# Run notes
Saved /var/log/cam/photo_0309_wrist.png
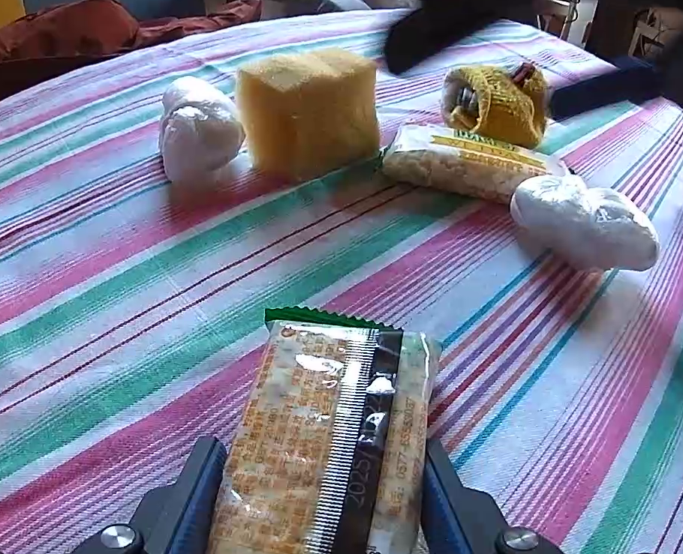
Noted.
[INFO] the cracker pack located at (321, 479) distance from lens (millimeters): 96
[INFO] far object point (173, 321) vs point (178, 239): point (178, 239)
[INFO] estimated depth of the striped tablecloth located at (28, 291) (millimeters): 154
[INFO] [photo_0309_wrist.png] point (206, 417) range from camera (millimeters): 126
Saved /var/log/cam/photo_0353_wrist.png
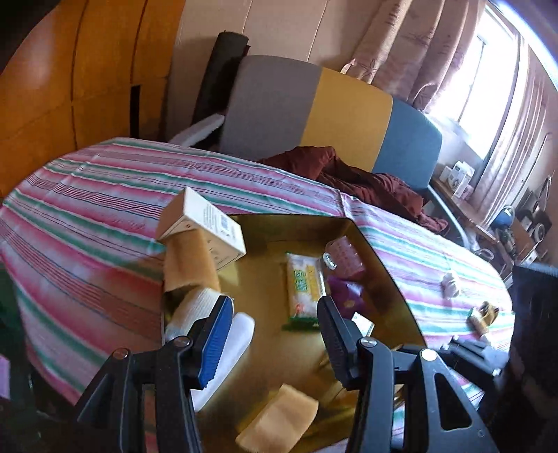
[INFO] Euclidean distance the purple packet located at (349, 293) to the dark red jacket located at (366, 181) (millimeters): 479
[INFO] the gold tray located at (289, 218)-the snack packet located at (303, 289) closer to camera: snack packet
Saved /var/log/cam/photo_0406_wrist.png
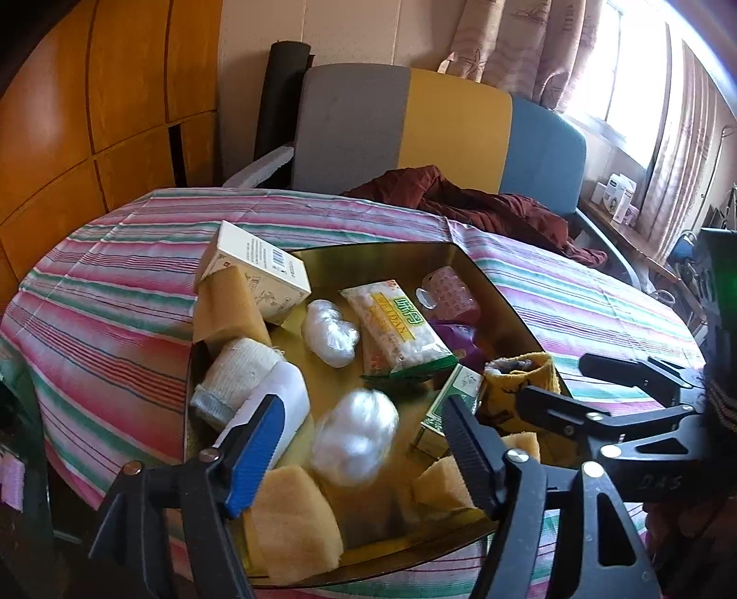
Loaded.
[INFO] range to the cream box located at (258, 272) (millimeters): 219
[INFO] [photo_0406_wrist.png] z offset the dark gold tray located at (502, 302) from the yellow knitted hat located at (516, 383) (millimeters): 79
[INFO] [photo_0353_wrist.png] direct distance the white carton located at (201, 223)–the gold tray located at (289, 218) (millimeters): 142
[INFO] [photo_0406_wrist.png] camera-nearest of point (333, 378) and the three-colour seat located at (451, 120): point (333, 378)
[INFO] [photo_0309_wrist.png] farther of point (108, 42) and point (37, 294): point (108, 42)
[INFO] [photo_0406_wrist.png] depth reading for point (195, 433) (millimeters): 149
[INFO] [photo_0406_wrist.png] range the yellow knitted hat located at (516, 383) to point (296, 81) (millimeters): 1174
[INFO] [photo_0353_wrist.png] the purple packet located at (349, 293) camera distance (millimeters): 252
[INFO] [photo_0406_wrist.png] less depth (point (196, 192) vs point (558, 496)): point (558, 496)
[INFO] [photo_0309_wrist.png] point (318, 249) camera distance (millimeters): 185
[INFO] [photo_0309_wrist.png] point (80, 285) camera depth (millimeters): 159
